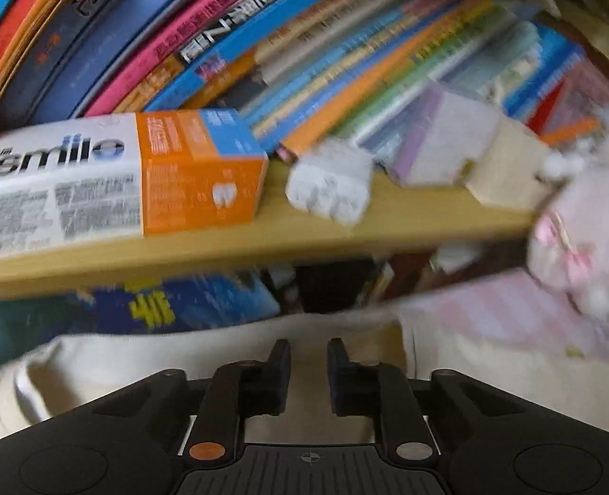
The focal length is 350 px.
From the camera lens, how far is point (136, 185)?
0.131 metres

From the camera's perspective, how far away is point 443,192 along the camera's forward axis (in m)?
0.261

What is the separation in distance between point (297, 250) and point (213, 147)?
0.065m

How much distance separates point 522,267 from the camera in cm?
29.1

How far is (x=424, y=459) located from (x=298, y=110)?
0.190 meters

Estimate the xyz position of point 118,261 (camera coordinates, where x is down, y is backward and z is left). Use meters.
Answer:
(0.005, -0.136, 0.080)

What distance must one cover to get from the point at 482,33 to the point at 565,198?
157 millimetres

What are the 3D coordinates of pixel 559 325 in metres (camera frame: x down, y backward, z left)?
(0.065, -0.240, -0.218)

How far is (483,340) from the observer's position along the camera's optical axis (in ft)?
0.644

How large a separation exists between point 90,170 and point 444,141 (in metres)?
0.217

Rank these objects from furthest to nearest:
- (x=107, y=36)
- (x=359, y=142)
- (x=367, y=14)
1. (x=359, y=142)
2. (x=367, y=14)
3. (x=107, y=36)

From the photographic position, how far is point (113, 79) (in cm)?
13.9

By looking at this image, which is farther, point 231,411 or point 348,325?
point 348,325

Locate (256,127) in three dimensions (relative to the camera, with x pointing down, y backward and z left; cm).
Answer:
(-7.0, -19.7, 2.8)

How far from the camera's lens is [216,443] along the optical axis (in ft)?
0.197

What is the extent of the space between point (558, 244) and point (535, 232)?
0.080 ft

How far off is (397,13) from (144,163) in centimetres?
17.0

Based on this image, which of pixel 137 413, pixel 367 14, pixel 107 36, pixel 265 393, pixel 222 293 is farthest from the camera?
pixel 222 293

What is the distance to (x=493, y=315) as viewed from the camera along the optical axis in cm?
22.8

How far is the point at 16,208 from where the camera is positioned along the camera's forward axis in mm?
106

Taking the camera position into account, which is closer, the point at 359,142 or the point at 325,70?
the point at 325,70

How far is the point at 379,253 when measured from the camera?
20.6cm
